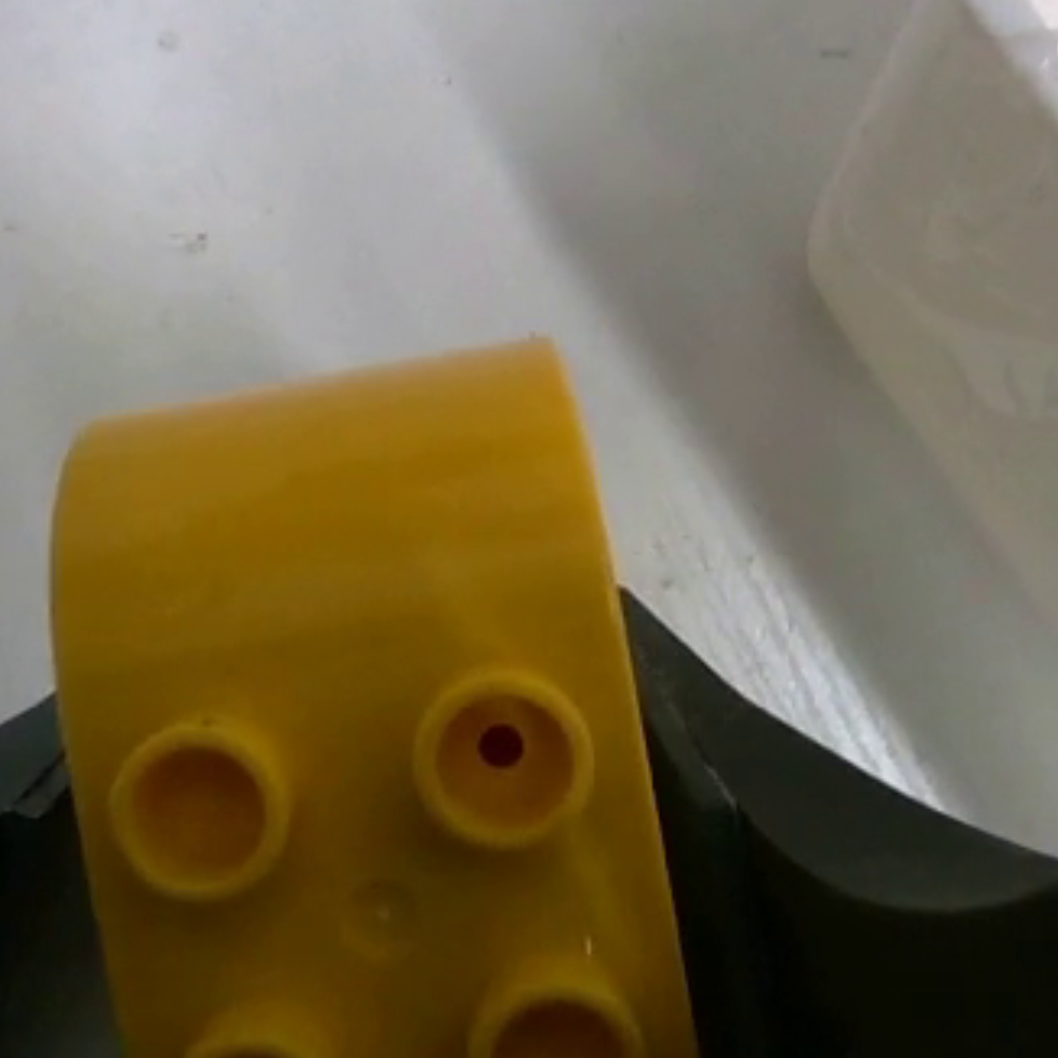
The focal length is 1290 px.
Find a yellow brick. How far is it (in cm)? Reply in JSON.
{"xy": [348, 676], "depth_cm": 7.8}
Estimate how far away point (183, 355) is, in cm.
18.9
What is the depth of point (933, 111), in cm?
11.7
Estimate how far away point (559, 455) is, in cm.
8.2
